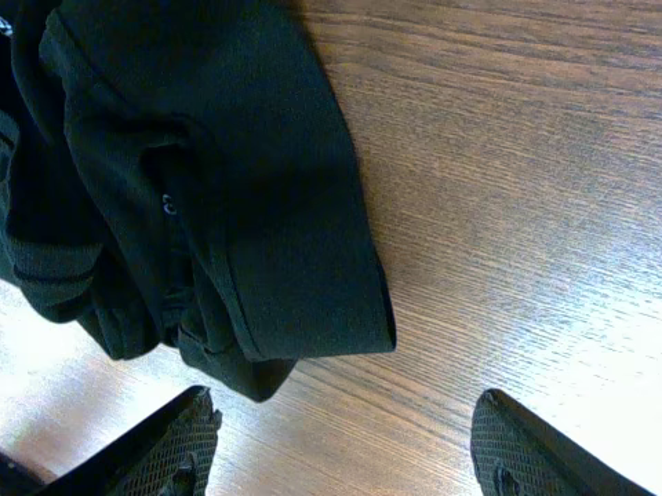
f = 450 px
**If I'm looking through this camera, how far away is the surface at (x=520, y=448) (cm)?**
7.2

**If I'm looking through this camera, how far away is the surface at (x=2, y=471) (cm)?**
52.0

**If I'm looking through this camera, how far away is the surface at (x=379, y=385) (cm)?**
23.2

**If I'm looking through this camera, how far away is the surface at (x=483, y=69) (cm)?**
15.3

